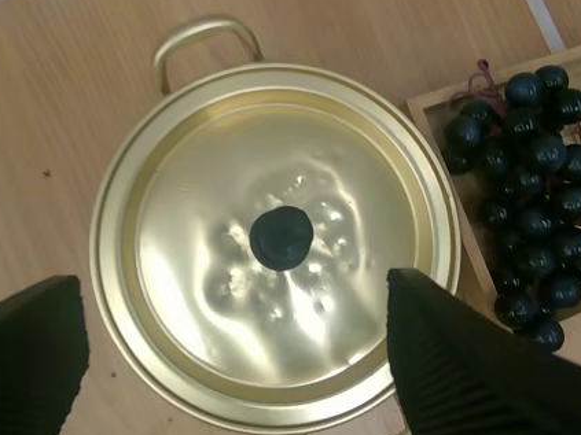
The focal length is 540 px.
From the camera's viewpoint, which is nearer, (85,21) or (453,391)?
(453,391)

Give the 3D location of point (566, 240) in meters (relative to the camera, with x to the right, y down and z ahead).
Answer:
(0.152, 0.013, 0.292)

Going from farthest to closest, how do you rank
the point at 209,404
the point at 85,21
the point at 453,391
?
1. the point at 85,21
2. the point at 209,404
3. the point at 453,391

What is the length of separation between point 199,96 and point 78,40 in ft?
0.428

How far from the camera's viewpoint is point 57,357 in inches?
4.34

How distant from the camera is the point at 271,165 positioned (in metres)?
0.250

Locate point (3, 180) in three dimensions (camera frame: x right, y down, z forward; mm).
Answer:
(-166, -22, 309)

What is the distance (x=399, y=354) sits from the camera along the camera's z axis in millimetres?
113

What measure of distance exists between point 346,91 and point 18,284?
0.691 ft

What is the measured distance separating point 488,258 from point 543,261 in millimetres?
38

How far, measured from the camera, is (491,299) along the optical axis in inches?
12.21

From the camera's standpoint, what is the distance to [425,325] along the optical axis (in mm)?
96

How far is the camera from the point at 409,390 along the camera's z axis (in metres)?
0.106

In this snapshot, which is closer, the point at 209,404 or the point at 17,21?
the point at 209,404

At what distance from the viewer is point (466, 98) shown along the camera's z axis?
327mm

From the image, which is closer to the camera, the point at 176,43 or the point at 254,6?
the point at 176,43

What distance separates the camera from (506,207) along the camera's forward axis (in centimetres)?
30.7

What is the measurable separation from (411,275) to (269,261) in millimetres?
121

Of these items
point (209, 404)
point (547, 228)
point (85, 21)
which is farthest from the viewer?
point (85, 21)

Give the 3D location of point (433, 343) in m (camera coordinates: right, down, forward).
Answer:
(0.024, 0.021, 0.092)

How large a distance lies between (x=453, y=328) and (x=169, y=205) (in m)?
0.177

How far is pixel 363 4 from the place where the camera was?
351 mm

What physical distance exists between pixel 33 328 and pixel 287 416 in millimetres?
158
